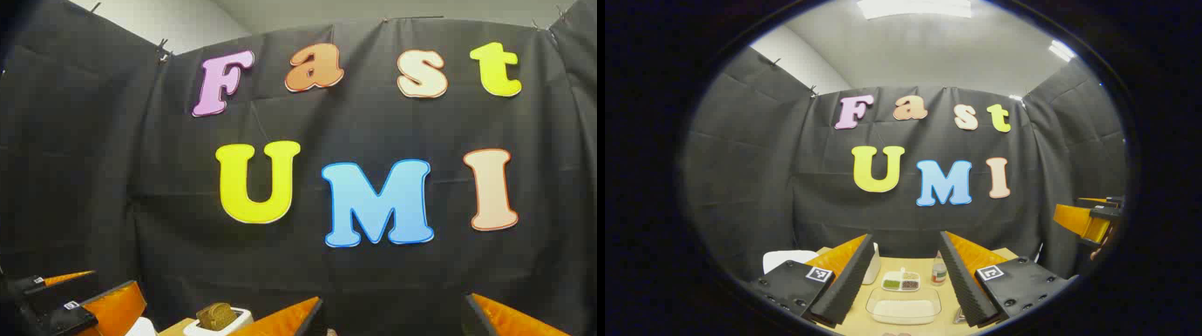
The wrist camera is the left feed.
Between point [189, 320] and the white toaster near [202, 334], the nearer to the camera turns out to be the white toaster near [202, 334].
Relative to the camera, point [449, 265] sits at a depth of seventy-seven centimetres.
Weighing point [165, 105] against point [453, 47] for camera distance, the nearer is point [453, 47].
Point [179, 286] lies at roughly ninety-nine centimetres from the camera.
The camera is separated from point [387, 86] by ninety-five centimetres.
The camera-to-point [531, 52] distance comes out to seventy-six centimetres.
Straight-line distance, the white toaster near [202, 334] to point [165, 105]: one hundred centimetres.
